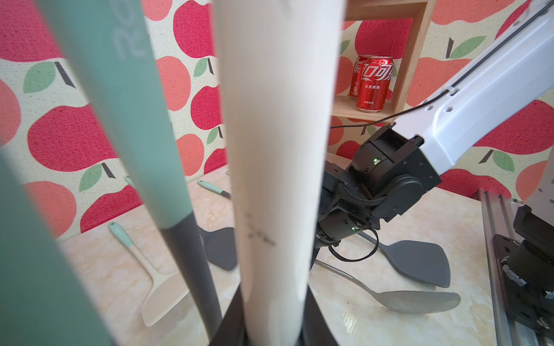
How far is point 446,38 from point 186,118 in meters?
0.74

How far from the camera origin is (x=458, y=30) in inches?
19.29

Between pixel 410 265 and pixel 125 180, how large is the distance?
0.67 meters

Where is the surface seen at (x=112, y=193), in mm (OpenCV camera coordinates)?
(-404, 58, 484)

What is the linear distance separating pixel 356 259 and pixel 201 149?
539mm

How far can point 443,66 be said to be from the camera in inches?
20.86

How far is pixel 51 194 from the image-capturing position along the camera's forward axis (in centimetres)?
40.0

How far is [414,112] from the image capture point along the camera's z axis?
0.694 feet

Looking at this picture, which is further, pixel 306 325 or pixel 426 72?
pixel 426 72

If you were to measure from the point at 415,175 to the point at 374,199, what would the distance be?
0.137ft

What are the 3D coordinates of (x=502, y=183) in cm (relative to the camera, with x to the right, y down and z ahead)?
(65.2, 3.9, 54.9)

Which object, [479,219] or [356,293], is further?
[479,219]

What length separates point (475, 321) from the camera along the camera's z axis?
0.30 m

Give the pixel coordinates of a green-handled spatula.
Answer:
(129, 120)

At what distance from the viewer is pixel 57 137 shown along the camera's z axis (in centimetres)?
38.6

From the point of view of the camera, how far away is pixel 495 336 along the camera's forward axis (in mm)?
281

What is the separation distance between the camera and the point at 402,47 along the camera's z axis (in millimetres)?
578

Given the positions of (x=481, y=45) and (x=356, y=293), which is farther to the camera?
(x=481, y=45)
